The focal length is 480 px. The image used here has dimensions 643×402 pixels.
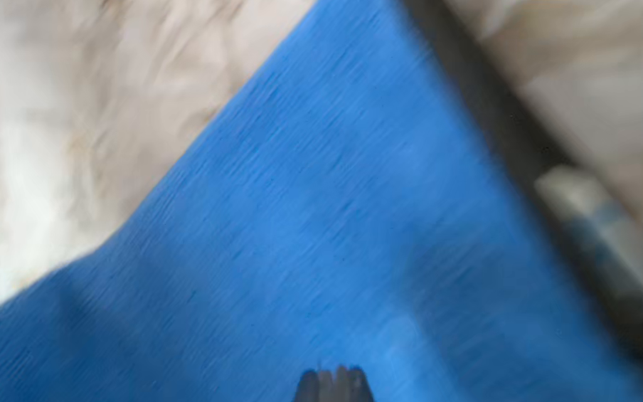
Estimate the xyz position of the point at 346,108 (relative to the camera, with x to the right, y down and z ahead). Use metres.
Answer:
(0.007, -0.024, 0.127)

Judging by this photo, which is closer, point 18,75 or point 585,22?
point 585,22

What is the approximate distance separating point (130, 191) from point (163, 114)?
3.5cm

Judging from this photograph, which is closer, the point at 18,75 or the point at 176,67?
the point at 176,67

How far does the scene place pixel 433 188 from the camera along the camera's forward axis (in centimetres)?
11.5

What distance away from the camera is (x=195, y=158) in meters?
0.15

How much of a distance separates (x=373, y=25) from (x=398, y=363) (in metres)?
0.08

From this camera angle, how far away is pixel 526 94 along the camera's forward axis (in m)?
0.11

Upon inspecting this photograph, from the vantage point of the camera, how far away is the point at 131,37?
19.4 centimetres

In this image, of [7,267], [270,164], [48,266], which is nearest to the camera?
[270,164]

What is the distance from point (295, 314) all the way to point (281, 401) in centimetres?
2.3

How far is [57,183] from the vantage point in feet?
0.76

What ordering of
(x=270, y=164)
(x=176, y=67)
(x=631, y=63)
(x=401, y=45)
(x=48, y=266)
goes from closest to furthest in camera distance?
(x=631, y=63) → (x=401, y=45) → (x=270, y=164) → (x=176, y=67) → (x=48, y=266)

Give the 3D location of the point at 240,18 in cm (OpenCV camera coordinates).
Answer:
(-2.8, -6.0, 15.9)

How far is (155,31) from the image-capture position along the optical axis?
18.5cm

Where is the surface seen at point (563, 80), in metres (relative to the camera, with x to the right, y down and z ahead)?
(0.055, -0.026, 0.104)

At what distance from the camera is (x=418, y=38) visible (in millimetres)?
115

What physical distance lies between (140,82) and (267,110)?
0.265 feet

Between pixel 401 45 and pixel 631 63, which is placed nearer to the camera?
pixel 631 63

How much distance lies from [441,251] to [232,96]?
0.09m

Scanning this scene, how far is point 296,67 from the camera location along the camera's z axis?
13.4 centimetres

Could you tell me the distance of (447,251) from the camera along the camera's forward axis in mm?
114
